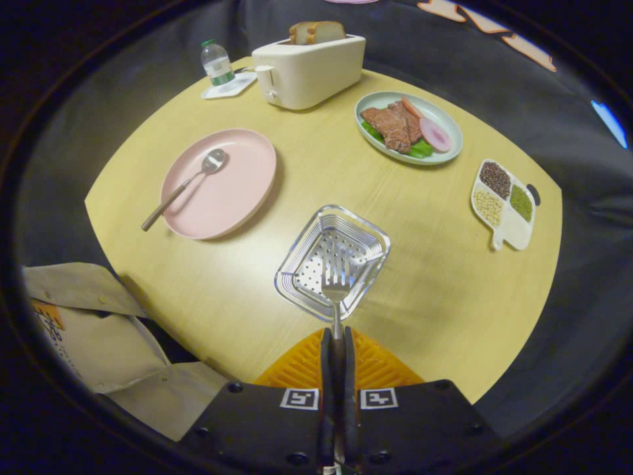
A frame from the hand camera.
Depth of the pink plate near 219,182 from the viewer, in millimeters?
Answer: 326mm.
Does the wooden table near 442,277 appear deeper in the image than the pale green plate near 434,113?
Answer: No.
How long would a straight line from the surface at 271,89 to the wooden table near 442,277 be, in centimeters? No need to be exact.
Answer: 47cm.
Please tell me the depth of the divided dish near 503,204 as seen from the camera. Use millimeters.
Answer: 262mm.
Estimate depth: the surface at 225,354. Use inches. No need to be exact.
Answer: 11in.
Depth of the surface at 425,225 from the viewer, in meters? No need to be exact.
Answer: 0.29m.
